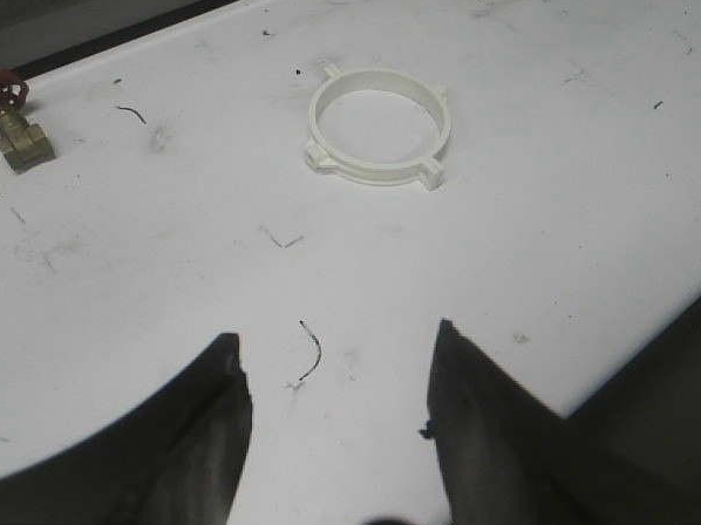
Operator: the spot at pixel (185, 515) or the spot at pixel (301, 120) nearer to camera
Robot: spot at pixel (185, 515)
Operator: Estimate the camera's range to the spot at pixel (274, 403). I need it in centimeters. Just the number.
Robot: 36.2
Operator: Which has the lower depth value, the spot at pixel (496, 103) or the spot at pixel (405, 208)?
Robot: spot at pixel (405, 208)
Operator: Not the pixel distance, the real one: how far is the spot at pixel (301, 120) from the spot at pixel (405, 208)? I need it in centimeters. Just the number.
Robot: 12.6
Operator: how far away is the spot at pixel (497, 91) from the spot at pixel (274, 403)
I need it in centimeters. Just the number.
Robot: 34.9
